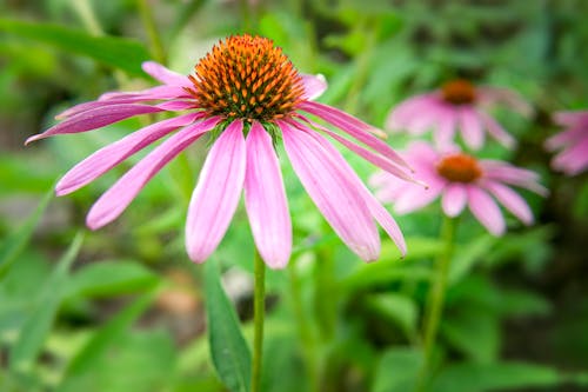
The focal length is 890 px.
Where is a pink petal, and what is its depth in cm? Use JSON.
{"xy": [118, 153], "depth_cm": 24.7}
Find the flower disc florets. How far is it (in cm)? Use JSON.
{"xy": [247, 80], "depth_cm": 27.7}
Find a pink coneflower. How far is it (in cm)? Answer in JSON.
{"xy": [239, 148], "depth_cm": 24.7}
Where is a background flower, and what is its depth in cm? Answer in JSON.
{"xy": [460, 187], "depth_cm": 35.7}
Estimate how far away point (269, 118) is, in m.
0.28
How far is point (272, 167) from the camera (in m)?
0.24
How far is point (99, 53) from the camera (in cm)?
32.4
